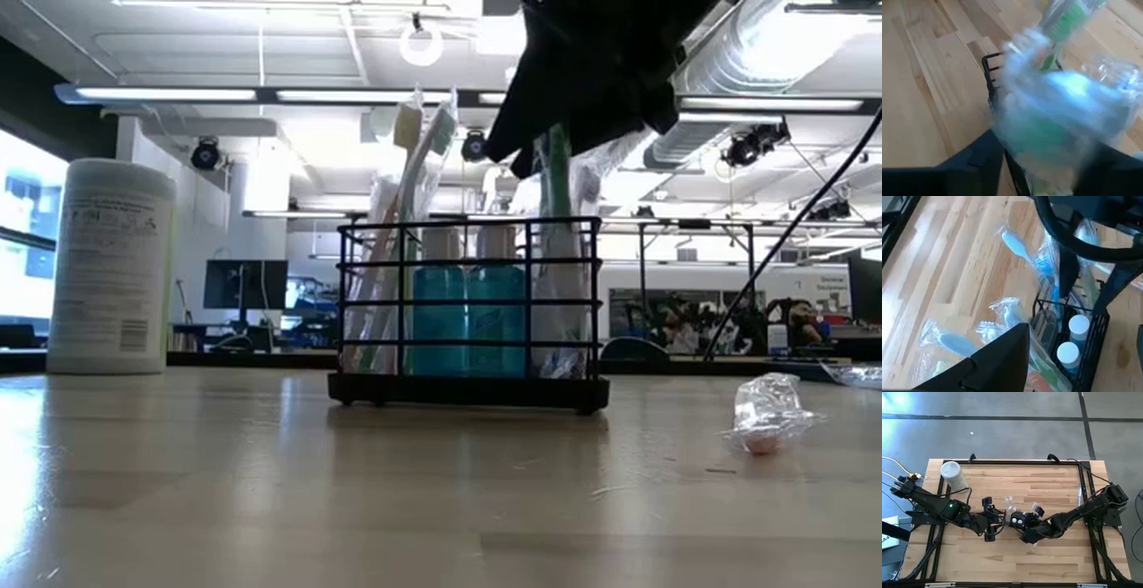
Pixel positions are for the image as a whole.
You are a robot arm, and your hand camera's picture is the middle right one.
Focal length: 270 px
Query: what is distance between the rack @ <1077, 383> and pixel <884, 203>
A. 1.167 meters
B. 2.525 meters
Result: B. 2.525 meters
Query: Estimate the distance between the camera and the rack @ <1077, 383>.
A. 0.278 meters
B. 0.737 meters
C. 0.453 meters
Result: A. 0.278 meters
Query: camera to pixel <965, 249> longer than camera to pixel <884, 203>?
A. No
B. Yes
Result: A. No
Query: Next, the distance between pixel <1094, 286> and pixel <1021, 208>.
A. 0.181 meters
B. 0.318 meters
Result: B. 0.318 meters
